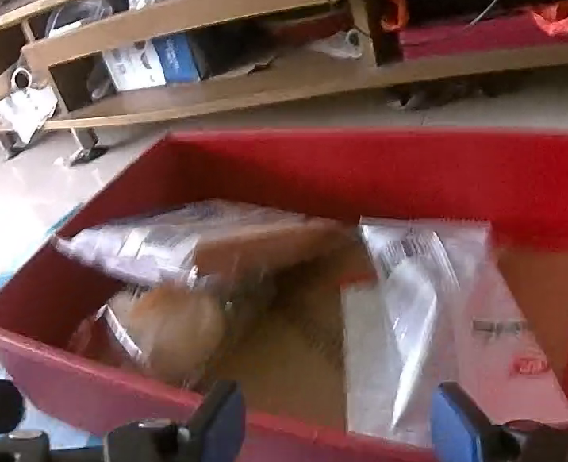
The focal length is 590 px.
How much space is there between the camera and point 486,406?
20.7 cm

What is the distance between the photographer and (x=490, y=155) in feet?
0.946

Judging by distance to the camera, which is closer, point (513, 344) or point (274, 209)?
point (513, 344)

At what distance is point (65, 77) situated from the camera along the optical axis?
3.929 feet

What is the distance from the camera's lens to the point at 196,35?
1.048 m

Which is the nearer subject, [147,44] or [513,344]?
[513,344]

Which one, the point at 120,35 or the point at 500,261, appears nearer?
the point at 500,261

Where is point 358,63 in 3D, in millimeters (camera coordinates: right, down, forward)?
(118, -273, 933)

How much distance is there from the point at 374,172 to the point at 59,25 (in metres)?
0.982

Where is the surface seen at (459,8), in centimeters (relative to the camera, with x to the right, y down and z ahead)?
(25.4, -33.3, 81.1)

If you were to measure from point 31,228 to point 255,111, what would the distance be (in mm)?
520

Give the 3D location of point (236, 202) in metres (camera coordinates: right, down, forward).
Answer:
(-0.031, -0.019, 0.387)

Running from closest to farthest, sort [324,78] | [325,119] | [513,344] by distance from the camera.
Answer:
[513,344] → [324,78] → [325,119]

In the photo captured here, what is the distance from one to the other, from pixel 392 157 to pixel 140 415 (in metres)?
0.187

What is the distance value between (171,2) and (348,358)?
80.5 cm

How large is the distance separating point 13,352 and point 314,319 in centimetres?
15.1

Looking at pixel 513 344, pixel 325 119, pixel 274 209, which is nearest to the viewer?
pixel 513 344

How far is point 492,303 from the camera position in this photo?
0.241 metres

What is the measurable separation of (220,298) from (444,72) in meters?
0.670

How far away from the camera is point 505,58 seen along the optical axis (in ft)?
2.612

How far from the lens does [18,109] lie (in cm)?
127.9

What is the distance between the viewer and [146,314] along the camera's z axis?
0.273 metres

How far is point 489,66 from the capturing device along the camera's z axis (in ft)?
2.666
